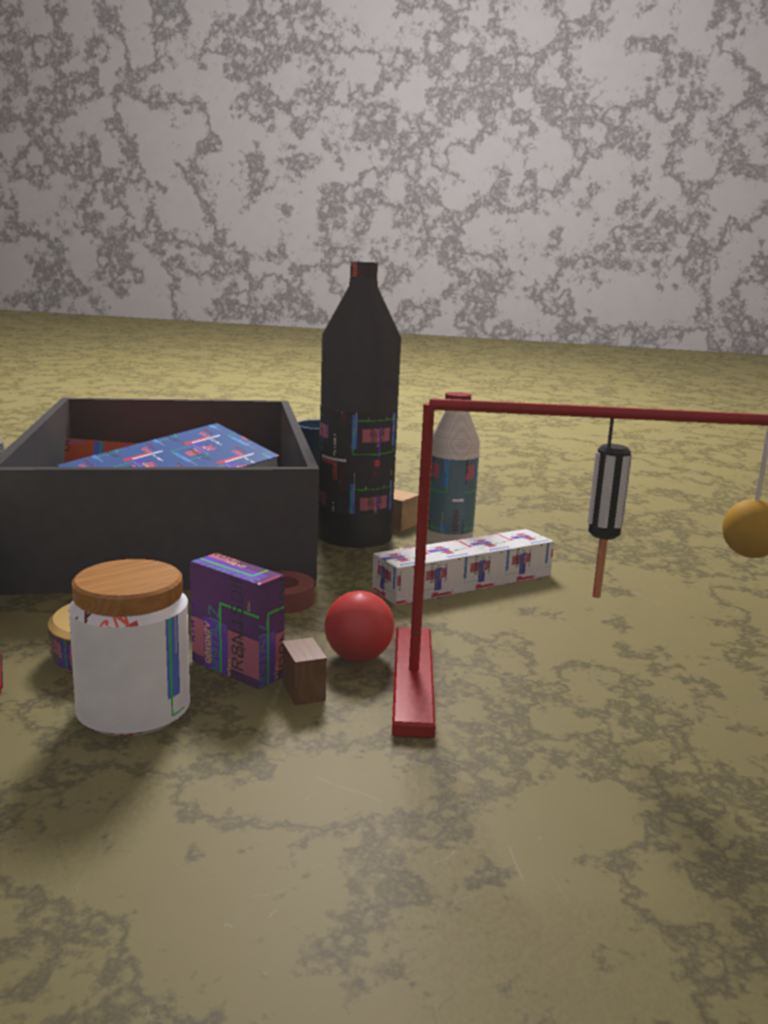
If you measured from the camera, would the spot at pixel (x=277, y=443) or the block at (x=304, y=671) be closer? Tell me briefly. The block at (x=304, y=671), it seems.
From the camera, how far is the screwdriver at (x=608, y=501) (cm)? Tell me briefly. Depth: 60.9 cm.
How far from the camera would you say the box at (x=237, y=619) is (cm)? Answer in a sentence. That's 63.7 cm.
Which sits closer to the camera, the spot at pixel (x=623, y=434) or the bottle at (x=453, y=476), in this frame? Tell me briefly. The bottle at (x=453, y=476), I think.
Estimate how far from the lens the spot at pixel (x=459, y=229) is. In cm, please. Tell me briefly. Close to 366.8 cm.
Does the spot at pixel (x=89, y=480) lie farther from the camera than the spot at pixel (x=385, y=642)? Yes
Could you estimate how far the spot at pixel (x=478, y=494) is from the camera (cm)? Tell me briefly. Estimated at 121.0 cm.
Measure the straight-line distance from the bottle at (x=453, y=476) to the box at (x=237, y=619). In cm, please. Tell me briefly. About 39.0 cm, straight-line.
